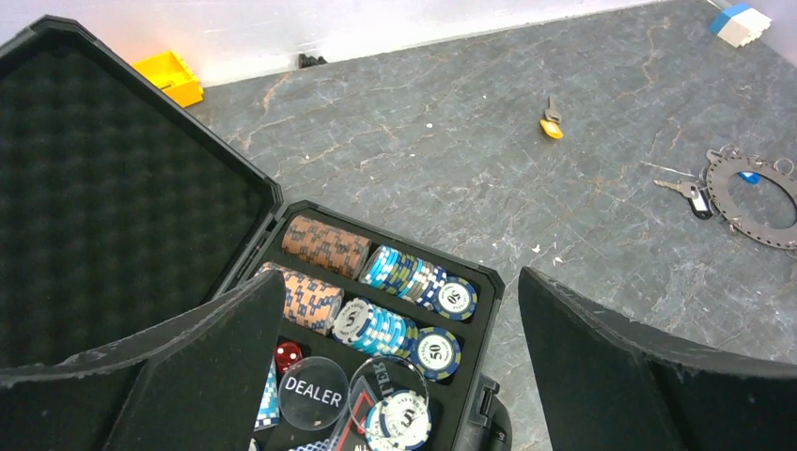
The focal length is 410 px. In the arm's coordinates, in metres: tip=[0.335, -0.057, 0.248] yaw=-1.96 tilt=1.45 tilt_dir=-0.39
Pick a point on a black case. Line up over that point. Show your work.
Black case: pixel (145, 216)
Spot straight below the gripper: (386, 379)
Gap right in the picture ~ -0.193 m
Gap up in the picture ~ 0.113 m
Picture right, in the arm's axes = (cos(yaw), sin(yaw)) = (cos(-1.96), sin(-1.96)) = (-0.379, -0.925)
Picture up, in the arm's axes = (-sin(yaw), cos(yaw)) = (0.925, -0.379)
Move = gap right * picture right + gap up * picture up = -0.193 * (-0.379, -0.925) + 0.113 * (0.925, -0.379) = (0.178, 0.136) m
Target = tip + move = (0.335, -0.057) + (0.178, 0.136) = (0.513, 0.079) m
Distance to move = sqrt(0.178**2 + 0.136**2) = 0.224 m
Already lined up (within 0.02 m)? 0.224 >= 0.02, so no
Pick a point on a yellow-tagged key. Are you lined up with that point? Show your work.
Yellow-tagged key: pixel (552, 129)
Spot straight below the gripper: (386, 379)
Gap right in the picture ~ 0.206 m
Gap up in the picture ~ 0.316 m
Picture right, in the arm's axes = (cos(yaw), sin(yaw)) = (cos(-1.96), sin(-1.96)) = (-0.379, -0.925)
Picture up, in the arm's axes = (-sin(yaw), cos(yaw)) = (0.925, -0.379)
Move = gap right * picture right + gap up * picture up = 0.206 * (-0.379, -0.925) + 0.316 * (0.925, -0.379) = (0.214, -0.310) m
Target = tip + move = (0.335, -0.057) + (0.214, -0.310) = (0.549, -0.367) m
Distance to move = sqrt(0.214**2 + (-0.310)**2) = 0.377 m
Lined up (within 0.02 m)? 0.377 >= 0.02, so no
